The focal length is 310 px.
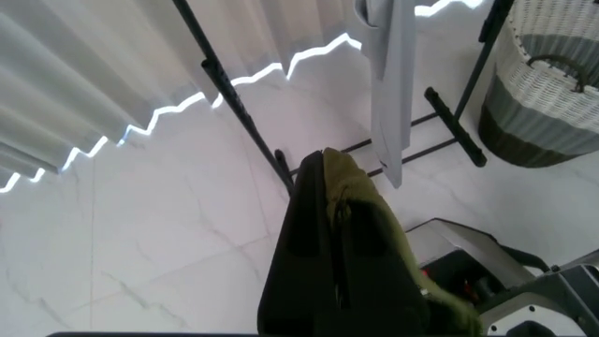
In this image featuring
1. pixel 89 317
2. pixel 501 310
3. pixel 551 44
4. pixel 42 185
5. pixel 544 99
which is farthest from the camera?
pixel 42 185

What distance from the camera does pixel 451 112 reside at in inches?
49.54

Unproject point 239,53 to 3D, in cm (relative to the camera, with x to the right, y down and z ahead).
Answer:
(-28.2, -56.5, 147.9)

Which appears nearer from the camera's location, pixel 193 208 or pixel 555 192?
pixel 555 192

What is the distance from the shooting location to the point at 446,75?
4.504 feet

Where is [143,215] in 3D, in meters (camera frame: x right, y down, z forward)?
(-0.690, 0.206, 1.367)

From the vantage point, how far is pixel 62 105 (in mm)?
1339

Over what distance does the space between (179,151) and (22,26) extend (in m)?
0.705

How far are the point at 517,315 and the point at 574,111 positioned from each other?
677 millimetres

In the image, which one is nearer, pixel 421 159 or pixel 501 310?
pixel 501 310

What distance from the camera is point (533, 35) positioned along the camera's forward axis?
1.008 m

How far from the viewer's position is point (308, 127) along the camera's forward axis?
4.610ft

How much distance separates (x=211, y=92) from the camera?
1.563 meters

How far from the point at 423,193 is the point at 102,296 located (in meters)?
1.352

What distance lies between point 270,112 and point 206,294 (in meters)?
0.847

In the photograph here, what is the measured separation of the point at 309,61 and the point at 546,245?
4.117ft

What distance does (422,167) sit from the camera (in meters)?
1.212

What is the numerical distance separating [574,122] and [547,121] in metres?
0.059

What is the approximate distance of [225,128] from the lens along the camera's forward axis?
1.488 m

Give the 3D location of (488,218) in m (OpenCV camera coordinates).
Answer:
(0.682, 0.174, 1.084)

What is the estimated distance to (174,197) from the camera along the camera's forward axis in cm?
138.0

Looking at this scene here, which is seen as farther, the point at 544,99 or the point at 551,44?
the point at 551,44

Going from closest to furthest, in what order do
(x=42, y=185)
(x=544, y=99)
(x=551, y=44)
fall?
(x=544, y=99) → (x=551, y=44) → (x=42, y=185)
